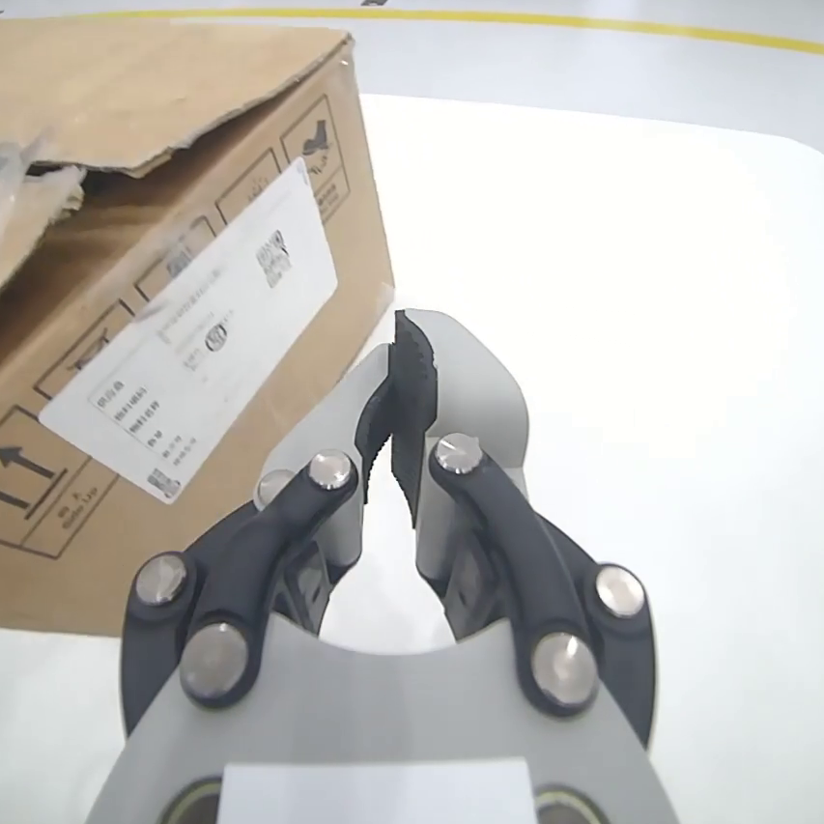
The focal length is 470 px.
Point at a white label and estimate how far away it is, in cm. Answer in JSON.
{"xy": [189, 336], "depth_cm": 16.5}
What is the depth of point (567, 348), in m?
0.280
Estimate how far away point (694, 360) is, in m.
0.265
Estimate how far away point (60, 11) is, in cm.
257.4
